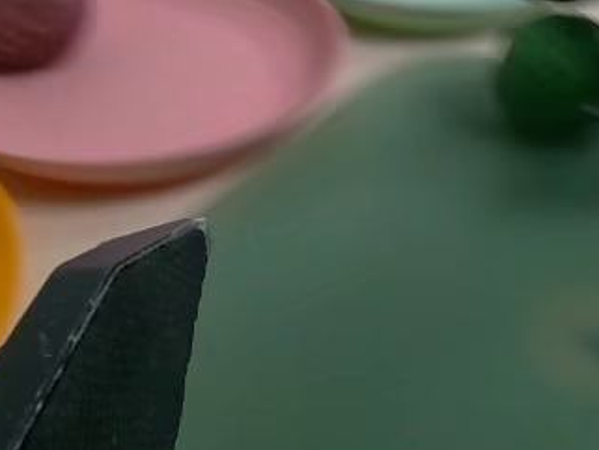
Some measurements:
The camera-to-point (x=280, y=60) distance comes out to 376mm.
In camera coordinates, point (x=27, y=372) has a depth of 67mm.
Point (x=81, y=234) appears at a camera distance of 286mm.
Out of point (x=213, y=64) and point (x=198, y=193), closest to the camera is point (x=198, y=193).
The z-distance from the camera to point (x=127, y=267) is 79mm.
